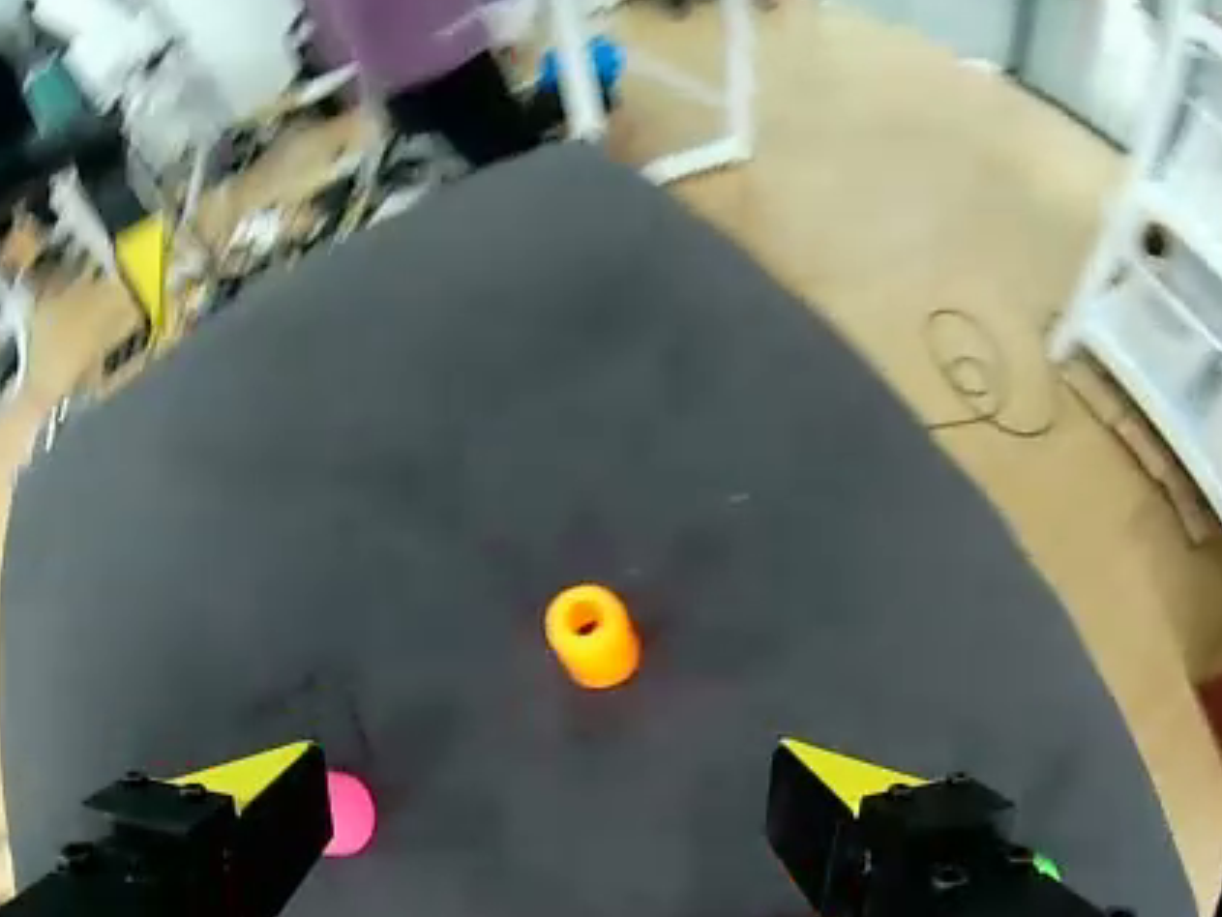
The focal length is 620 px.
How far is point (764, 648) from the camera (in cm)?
26.3
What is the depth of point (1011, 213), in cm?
138.6
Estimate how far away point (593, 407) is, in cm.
33.7
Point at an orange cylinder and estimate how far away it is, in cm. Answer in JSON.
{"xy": [593, 642], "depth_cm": 22.4}
